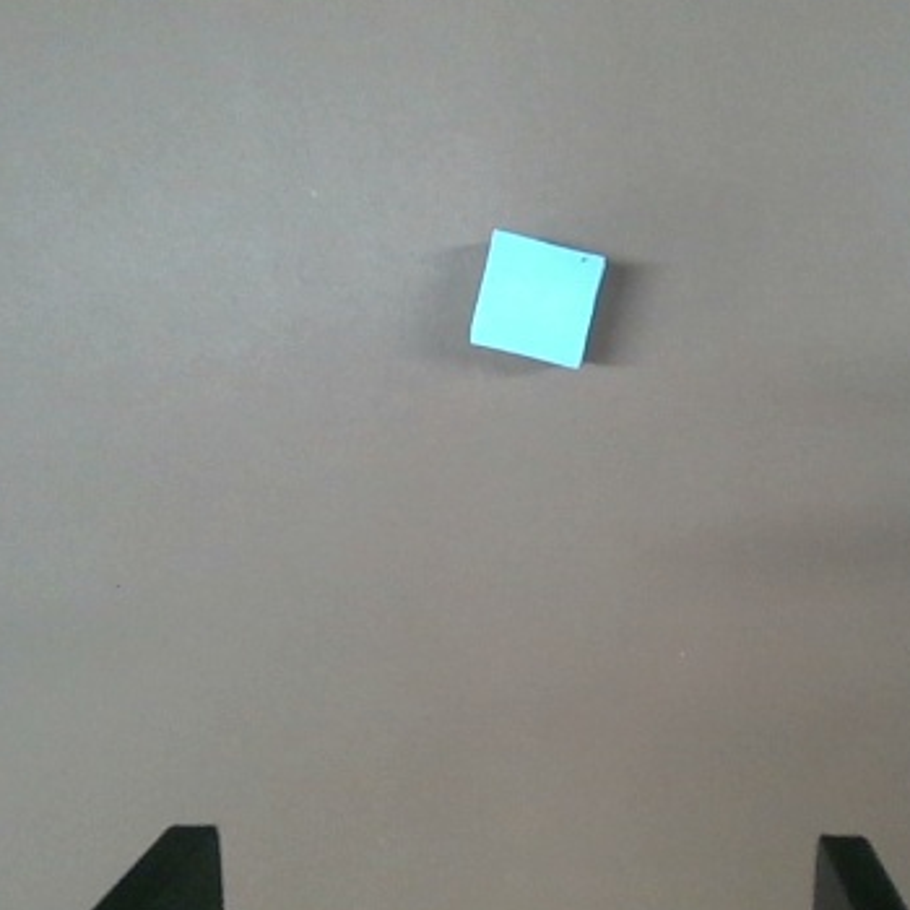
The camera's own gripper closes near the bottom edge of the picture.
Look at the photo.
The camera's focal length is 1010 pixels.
The gripper's remaining advance to be level with the blue block is 0.369 m.
